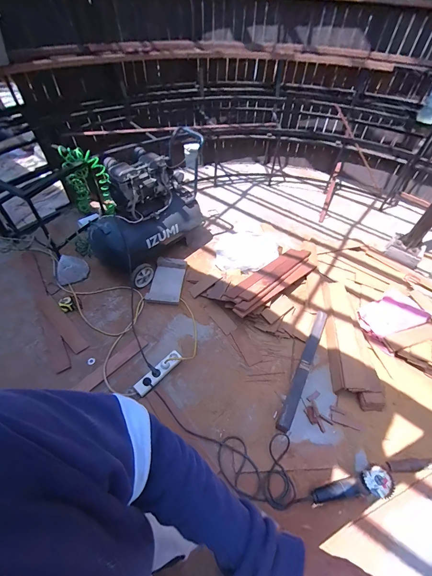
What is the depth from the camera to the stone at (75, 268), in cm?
147.3
